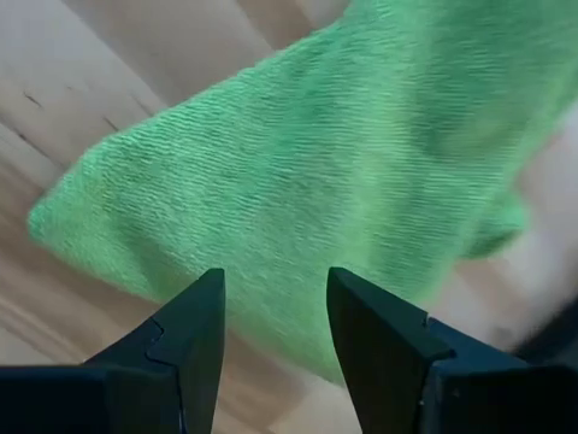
### Left of the end effector or right of it, where's the green towel near (335, 169)?
a. right
b. left
a

### Let me know the depth of the green towel near (335, 169).
a. 12.2 inches
b. 26.7 inches
c. 5.6 inches
c

